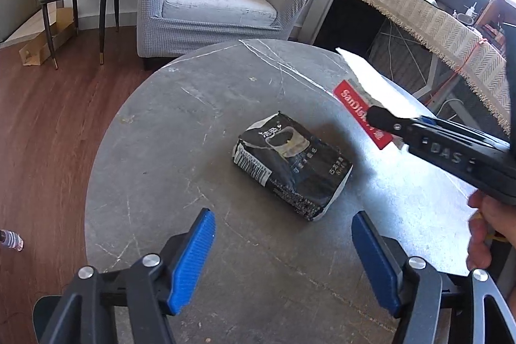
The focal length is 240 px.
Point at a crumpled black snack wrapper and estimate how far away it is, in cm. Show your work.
Pixel: (292, 164)
Endpoints: (248, 127), (337, 197)
Size in pixels = √((337 - 248)² + (197 - 127)²) = 113 px
Physical size ≈ 7.8 cm
Distance = focal length × physical size / size in pixels = 240 × 7.8 / 113 = 16.6 cm
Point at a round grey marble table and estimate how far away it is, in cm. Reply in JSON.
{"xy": [167, 134], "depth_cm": 16.7}
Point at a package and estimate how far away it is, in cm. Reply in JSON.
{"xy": [366, 105], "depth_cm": 20.9}
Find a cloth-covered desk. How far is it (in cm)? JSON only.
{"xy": [441, 25], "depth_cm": 71.3}
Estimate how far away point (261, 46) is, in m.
0.304
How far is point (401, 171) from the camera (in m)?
0.232
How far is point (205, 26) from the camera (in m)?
0.835
